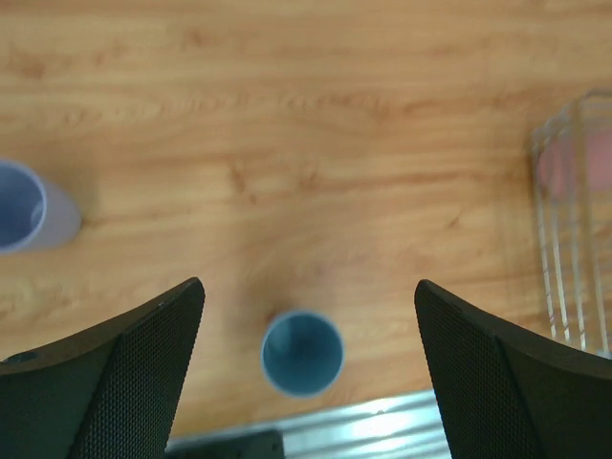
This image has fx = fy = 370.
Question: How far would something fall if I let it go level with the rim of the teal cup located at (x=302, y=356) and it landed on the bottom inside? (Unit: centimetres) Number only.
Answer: 10

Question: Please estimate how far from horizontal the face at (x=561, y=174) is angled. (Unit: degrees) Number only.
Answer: 89

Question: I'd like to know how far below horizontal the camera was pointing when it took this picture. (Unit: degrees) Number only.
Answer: 80

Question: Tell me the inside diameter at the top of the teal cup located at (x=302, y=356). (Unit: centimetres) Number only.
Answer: 7

